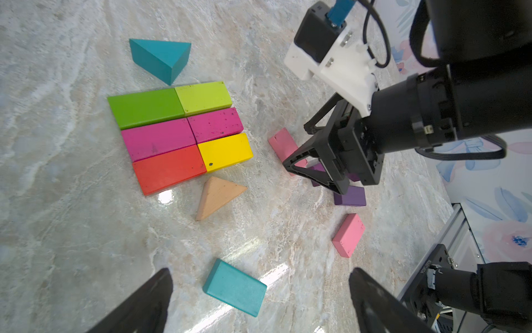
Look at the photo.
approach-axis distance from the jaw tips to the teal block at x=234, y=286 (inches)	2.1
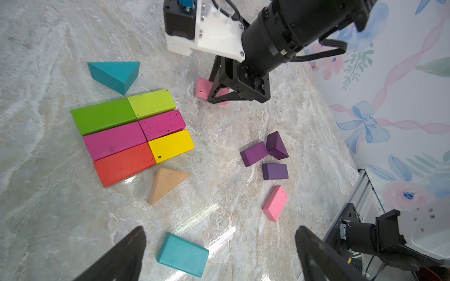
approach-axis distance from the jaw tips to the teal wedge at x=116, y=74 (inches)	5.9
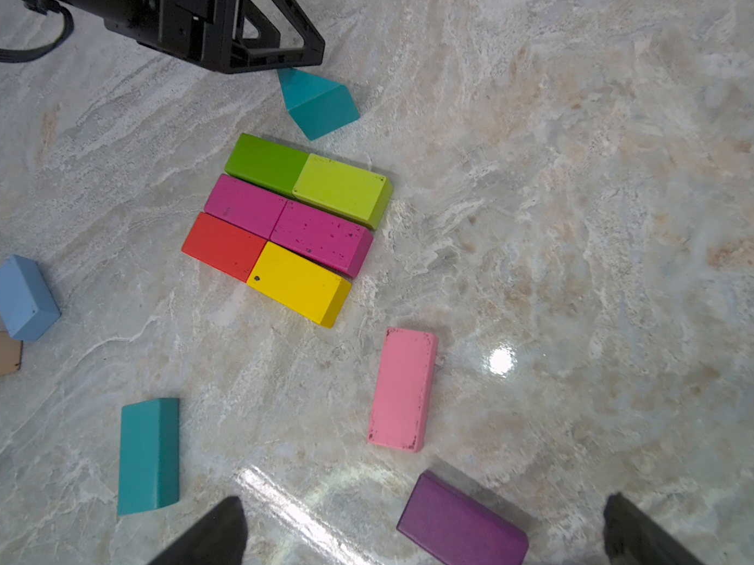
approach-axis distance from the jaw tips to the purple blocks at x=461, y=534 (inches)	2.0
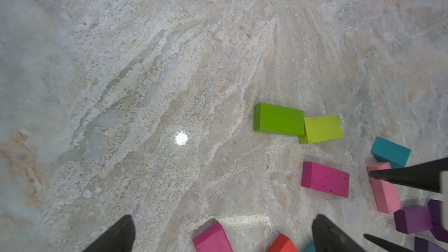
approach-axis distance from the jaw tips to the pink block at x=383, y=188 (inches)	4.8
